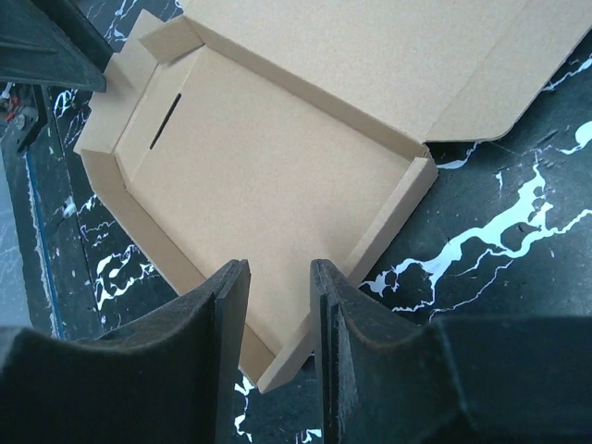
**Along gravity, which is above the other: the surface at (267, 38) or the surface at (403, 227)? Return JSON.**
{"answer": "surface at (267, 38)"}

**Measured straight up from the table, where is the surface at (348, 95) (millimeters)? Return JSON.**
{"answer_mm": 20}

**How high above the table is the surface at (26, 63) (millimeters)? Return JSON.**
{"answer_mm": 82}

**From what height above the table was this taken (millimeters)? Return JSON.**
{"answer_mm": 179}

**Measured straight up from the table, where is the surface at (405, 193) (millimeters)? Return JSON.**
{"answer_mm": 20}

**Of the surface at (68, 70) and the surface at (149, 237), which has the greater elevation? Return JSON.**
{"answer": "surface at (68, 70)"}

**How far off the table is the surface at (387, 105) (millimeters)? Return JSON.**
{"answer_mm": 16}

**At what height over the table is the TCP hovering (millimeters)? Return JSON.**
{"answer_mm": 57}

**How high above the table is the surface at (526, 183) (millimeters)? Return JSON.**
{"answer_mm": 0}

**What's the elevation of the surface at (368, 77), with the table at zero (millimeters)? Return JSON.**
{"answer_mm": 16}

